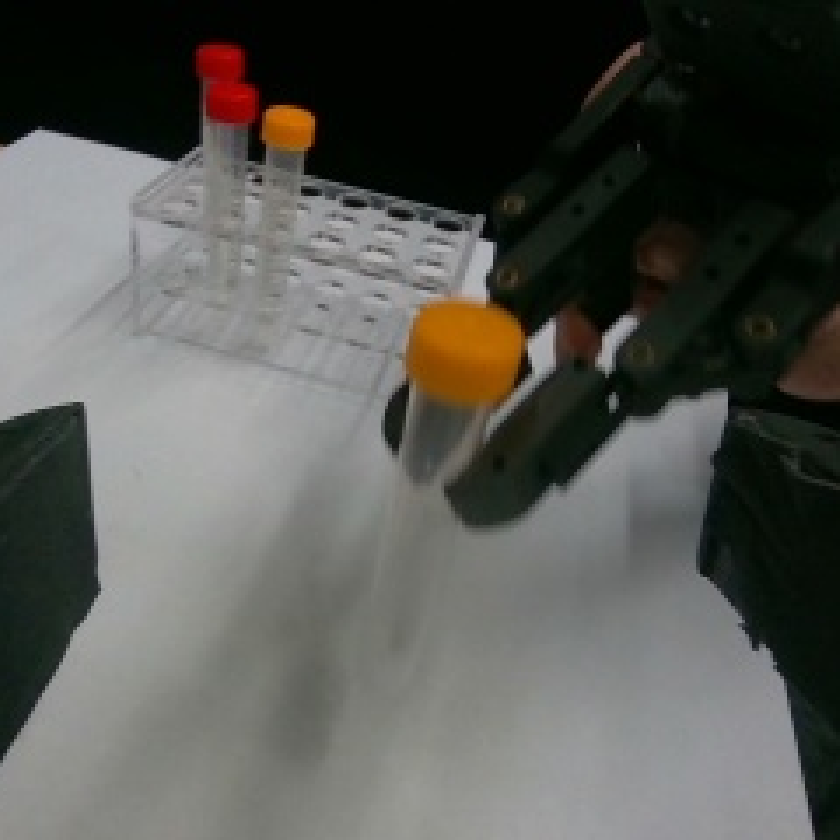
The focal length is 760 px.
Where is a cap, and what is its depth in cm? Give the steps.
Location: (467, 348)
Opposite edges: (412, 342), (518, 363)
Apparent span = √((518 - 412)² + (363 - 342)²) = 108 px
Actual span ≈ 2.0 cm
Distance from the camera = focal length × actual span / apparent span = 760 × 2.0 / 108 = 14.1 cm
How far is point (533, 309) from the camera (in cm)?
18.2
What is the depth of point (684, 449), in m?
0.38
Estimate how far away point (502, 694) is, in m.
0.26
